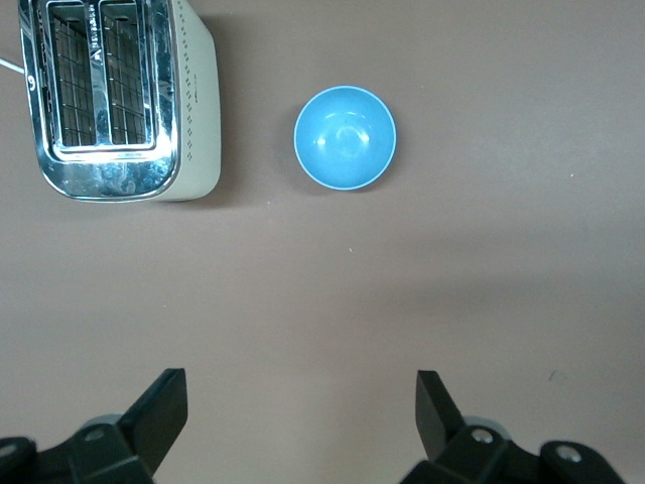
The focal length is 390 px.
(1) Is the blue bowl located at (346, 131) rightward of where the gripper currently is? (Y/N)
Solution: Y
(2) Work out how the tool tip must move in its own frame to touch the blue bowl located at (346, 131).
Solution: right by 1.5 inches, then up by 7.4 inches, then forward by 15.8 inches
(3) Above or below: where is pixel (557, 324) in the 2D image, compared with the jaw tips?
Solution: above
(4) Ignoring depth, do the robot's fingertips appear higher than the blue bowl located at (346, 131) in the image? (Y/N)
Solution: N
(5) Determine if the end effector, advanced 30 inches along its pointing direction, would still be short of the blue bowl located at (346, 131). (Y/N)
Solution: N
